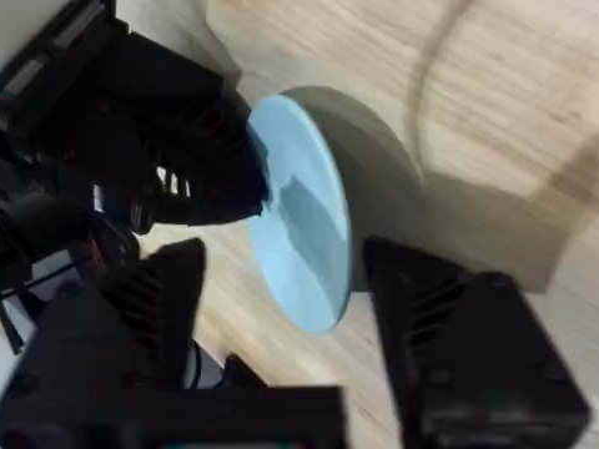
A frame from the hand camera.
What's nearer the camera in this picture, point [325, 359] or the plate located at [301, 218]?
Looking at point [325, 359] and the plate located at [301, 218], the camera sits closer to the plate located at [301, 218].
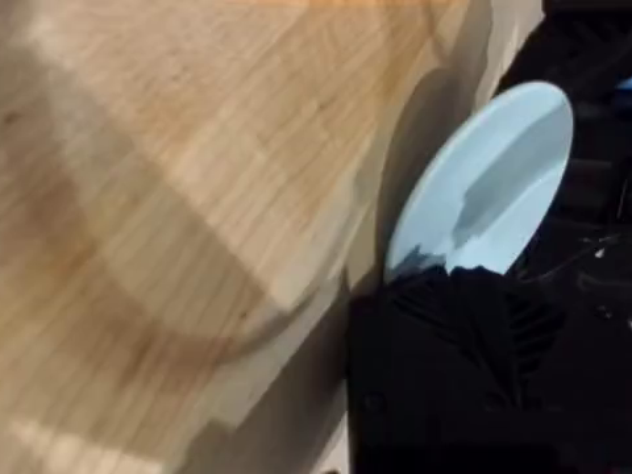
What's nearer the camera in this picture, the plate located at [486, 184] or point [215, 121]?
Looking at the plate located at [486, 184] and point [215, 121], the camera sits closer to point [215, 121].
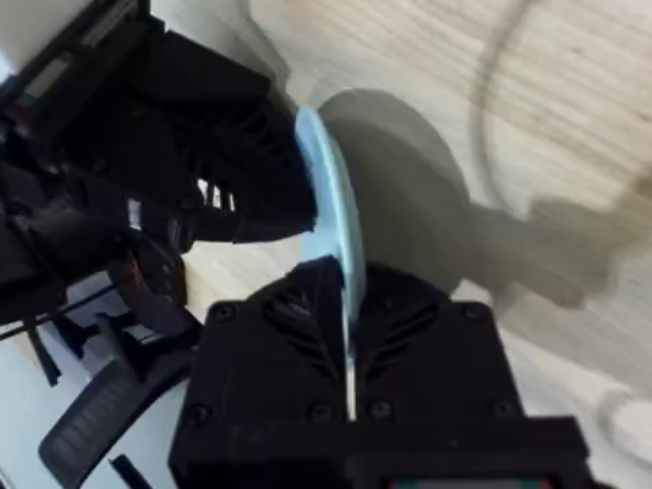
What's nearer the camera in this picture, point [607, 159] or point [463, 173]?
Looking at point [607, 159] and point [463, 173], the camera sits closer to point [607, 159].
